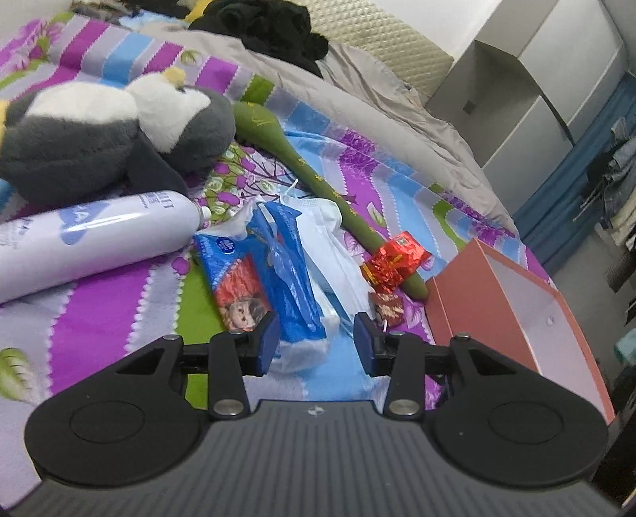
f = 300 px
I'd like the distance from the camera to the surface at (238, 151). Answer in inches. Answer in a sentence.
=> Along the camera's viewing axis, the surface at (238, 151) is 15.9 in out.
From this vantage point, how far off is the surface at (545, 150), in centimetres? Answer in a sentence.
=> The z-distance from the camera to the surface at (545, 150) is 167.9 cm.
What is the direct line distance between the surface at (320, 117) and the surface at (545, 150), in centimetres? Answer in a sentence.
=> The actual distance between the surface at (320, 117) and the surface at (545, 150) is close to 212.1 cm.
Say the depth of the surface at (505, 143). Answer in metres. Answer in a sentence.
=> Along the camera's viewing axis, the surface at (505, 143) is 1.623 m out.
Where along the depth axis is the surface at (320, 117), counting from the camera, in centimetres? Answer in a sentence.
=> The surface at (320, 117) lies at roughly 55.4 cm from the camera.
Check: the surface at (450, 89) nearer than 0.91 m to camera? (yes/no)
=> No.
